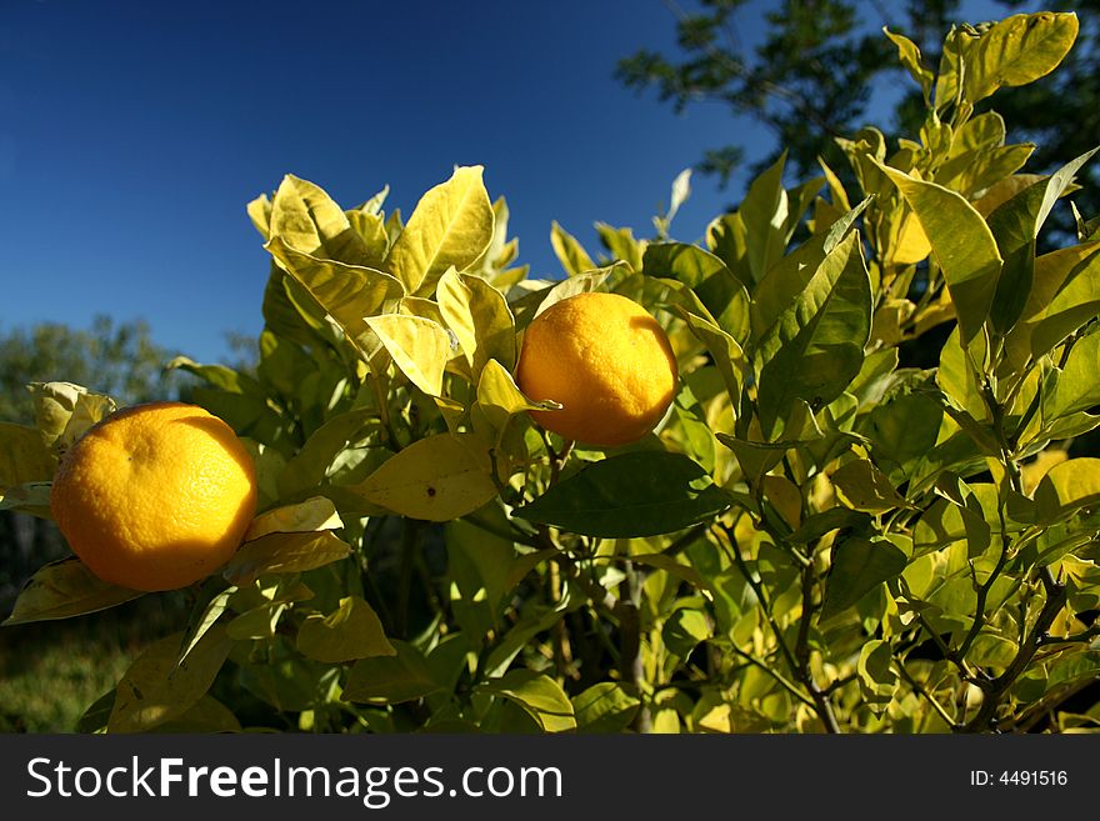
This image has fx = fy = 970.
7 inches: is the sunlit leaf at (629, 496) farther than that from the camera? Yes
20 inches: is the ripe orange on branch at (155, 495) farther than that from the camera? No
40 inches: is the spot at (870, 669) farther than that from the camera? No
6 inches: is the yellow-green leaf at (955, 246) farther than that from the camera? Yes
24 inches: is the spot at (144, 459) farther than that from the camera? No
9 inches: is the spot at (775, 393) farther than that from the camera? Yes
